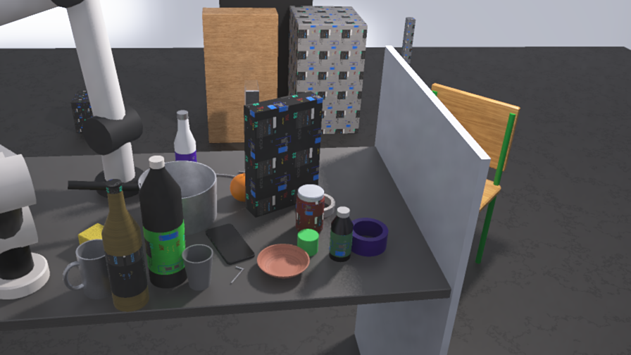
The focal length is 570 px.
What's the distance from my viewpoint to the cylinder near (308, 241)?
140 centimeters.

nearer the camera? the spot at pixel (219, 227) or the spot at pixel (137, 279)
The spot at pixel (137, 279).

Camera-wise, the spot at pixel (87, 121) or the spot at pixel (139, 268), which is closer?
The spot at pixel (139, 268).

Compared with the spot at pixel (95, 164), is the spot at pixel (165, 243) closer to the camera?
Yes.

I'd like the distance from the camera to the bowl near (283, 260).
139 centimeters.

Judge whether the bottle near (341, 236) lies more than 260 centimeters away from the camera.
No.

